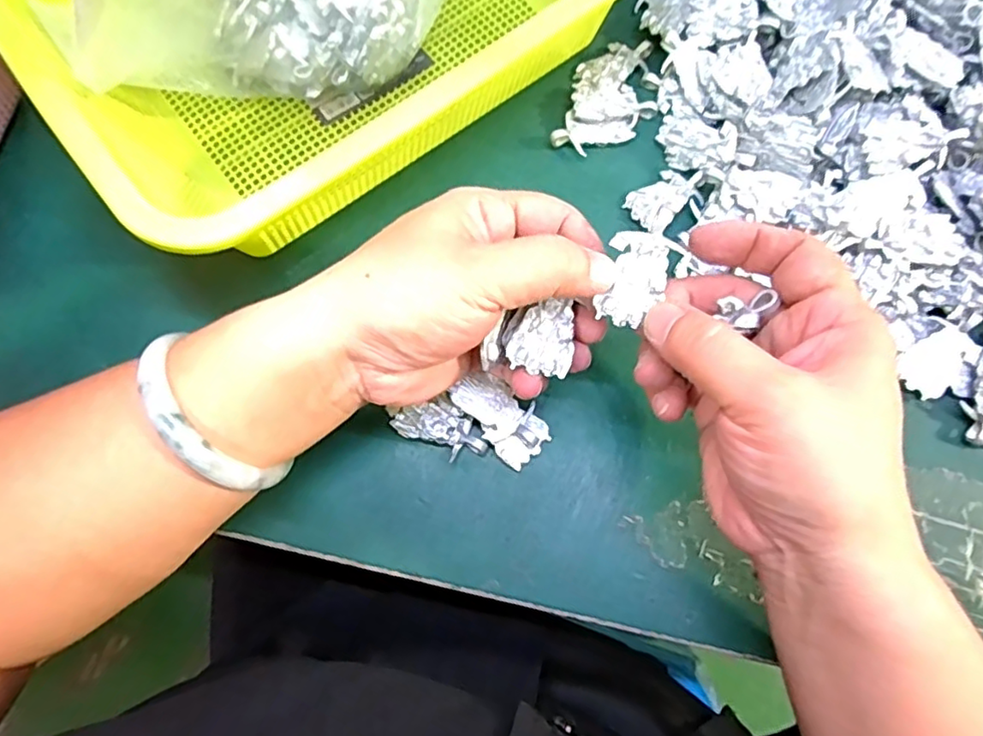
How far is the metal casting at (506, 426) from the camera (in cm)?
27.2
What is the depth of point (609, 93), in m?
0.32
